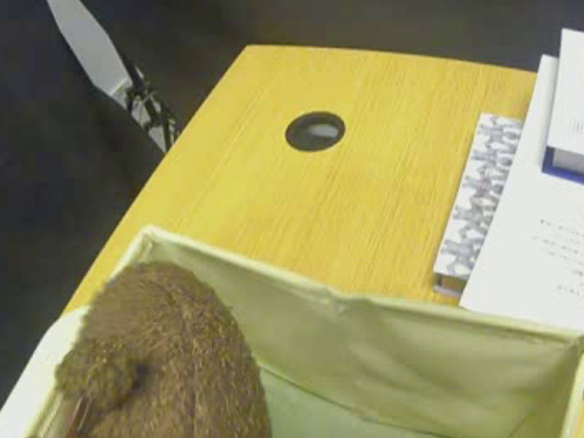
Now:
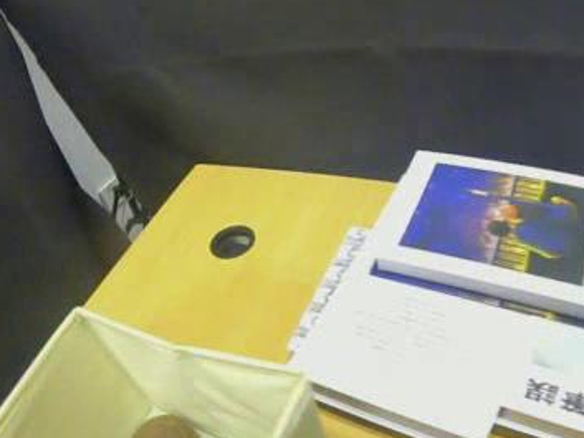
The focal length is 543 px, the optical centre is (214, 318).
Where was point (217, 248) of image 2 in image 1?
[296, 139]
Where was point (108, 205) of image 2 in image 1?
[123, 105]
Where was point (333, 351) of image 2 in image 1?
[521, 276]
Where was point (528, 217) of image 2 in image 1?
out of view
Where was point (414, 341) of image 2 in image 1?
out of view
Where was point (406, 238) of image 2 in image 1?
out of view
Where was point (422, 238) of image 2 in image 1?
out of view
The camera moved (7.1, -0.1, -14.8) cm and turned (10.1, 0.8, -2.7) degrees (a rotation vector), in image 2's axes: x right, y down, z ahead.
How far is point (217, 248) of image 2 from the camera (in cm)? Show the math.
Match in image 1: (296, 139)
Lens distortion: too large to triangulate
Depth by eye ≈ 65.0 cm
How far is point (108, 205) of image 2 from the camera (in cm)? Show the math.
Match in image 1: (123, 105)
Lens distortion: too large to triangulate
Depth by eye ≈ 107.7 cm
